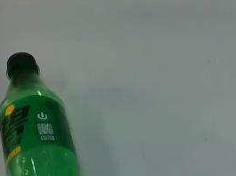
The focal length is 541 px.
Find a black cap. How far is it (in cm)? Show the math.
Position in the image: (21, 64)
Endpoints: (7, 66), (35, 62)
Span in pixels = sqrt((35 - 7)**2 + (66 - 62)**2) = 28 px
Actual span ~ 2.8 cm
Depth = focal length * actual span / span in pixels = 541 * 2.8 / 28 = 54.1 cm
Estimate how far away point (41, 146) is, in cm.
44.0
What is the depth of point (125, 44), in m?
0.610
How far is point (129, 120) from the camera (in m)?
0.537
